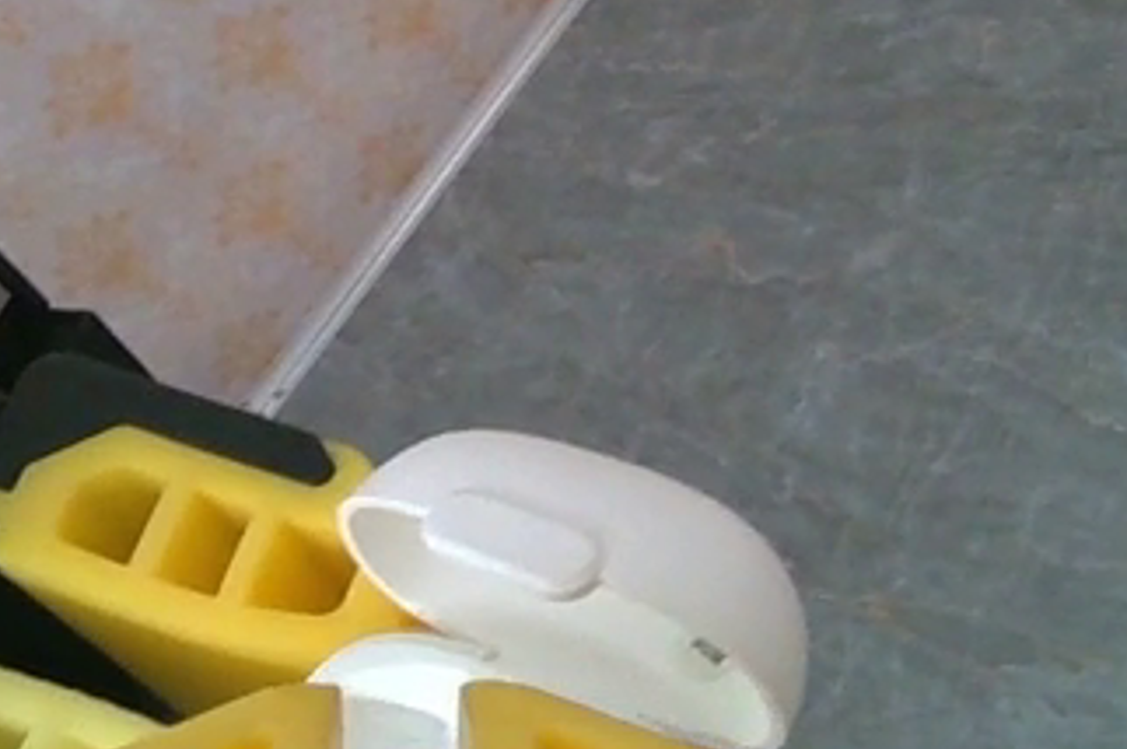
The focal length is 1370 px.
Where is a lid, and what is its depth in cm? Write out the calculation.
Location: (589, 575)
Edges: (358, 562), (803, 618)
Apparent size = √((803 - 358)² + (618 - 562)²) = 449 px
Actual size ≈ 4.1 cm
Distance = focal length · actual size / apparent size = 1370 · 4.1 / 449 = 12.5 cm
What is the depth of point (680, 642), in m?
0.12
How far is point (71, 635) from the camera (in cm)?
15.3
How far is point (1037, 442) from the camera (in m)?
0.48
